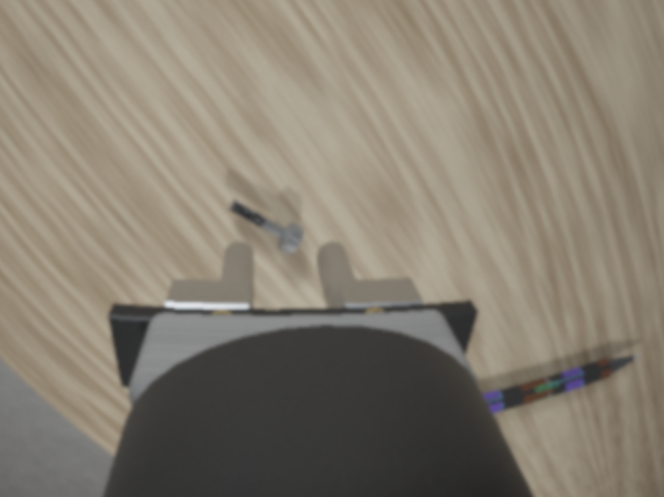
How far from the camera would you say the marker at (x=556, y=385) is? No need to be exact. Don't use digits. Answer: Twenty-eight centimetres.
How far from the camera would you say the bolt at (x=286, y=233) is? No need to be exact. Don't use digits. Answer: Twenty-one centimetres.
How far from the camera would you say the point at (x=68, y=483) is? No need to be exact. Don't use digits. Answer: One hundred thirty-nine centimetres.
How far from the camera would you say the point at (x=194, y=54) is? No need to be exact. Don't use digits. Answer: Eighteen centimetres.
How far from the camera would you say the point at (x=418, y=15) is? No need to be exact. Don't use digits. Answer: Eighteen centimetres.
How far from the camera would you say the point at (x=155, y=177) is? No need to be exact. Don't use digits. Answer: Twenty centimetres.
